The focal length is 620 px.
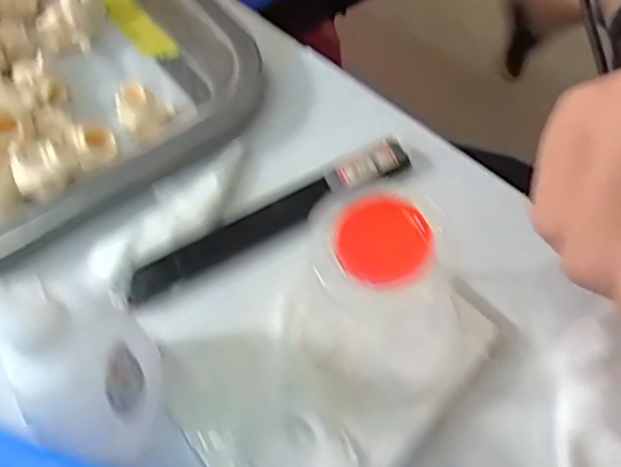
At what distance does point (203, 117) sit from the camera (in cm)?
26.1

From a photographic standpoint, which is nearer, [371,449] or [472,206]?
[371,449]

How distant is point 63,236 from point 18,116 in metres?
0.050

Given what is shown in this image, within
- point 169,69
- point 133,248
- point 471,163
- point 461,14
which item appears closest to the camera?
point 133,248

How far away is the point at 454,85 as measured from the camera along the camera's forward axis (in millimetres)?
1564

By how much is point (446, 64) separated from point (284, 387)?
1478 millimetres

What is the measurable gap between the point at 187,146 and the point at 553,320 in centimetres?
15.6

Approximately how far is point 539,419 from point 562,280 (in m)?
0.050

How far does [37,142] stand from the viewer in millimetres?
240

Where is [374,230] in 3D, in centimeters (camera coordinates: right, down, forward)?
(1.7, -0.1, 16.4)

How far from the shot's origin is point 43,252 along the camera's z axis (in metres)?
0.230

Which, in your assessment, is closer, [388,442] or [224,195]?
[388,442]

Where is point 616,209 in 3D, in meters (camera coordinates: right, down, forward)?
(0.069, -0.005, 0.140)

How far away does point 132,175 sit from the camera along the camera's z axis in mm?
248

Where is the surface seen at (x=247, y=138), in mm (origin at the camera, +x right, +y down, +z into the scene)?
(-27, -40, 264)

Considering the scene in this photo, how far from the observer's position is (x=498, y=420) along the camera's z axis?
21.0cm

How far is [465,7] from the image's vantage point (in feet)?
5.078

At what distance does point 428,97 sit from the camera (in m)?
1.562

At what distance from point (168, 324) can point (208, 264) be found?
0.088ft

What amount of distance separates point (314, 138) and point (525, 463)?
14.9cm

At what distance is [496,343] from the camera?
211 millimetres

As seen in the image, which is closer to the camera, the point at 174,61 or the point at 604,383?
the point at 604,383

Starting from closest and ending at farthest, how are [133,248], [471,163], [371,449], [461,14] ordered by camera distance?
[371,449] → [133,248] → [471,163] → [461,14]
